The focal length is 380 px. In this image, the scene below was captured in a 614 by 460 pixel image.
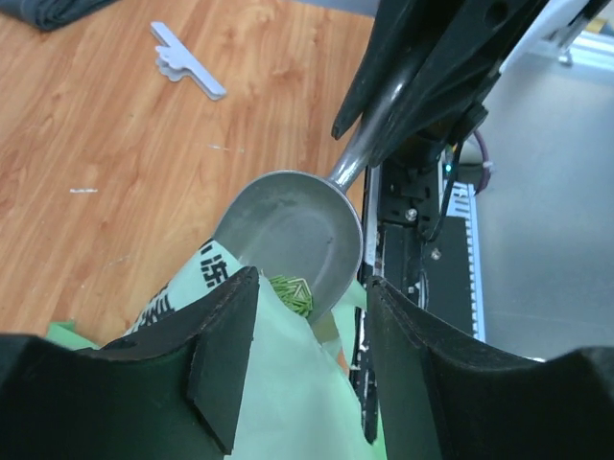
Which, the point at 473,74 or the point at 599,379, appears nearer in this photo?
the point at 599,379

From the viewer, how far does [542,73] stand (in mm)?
569

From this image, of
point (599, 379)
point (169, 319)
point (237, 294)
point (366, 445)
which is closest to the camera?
point (599, 379)

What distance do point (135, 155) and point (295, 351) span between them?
0.33 meters

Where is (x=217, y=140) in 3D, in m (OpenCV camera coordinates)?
(-0.111, -0.108, 0.435)

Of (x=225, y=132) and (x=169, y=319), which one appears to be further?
(x=225, y=132)

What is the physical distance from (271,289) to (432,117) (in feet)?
0.41

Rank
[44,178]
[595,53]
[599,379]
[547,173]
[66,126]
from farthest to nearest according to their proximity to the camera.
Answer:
1. [595,53]
2. [547,173]
3. [66,126]
4. [44,178]
5. [599,379]

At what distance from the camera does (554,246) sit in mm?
435

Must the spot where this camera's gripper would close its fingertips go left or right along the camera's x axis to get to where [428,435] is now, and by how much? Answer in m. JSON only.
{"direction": "right", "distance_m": 0.022}

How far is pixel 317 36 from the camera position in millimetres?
536

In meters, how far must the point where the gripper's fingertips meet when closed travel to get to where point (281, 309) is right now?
0.05

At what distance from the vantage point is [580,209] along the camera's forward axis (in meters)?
0.46

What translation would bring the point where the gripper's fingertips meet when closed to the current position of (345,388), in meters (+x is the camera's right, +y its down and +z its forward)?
(0.017, 0.058, 0.034)

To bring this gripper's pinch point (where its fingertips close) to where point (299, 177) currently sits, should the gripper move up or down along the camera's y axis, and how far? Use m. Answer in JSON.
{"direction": "up", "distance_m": 0.049}

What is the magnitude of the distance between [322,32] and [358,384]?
477 millimetres

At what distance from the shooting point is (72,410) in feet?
0.14

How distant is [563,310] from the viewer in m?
0.40

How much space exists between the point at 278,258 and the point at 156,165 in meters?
0.25

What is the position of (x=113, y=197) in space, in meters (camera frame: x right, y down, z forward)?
(-0.207, -0.037, 0.386)

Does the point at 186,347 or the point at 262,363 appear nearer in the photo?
the point at 186,347

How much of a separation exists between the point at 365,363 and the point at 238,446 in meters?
0.20

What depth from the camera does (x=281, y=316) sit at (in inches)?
7.44

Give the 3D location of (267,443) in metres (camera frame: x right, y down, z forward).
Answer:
(-0.021, 0.098, 0.173)

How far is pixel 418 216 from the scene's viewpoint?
0.42 m

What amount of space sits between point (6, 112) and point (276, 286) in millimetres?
406

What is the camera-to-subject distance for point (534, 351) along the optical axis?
0.38 metres
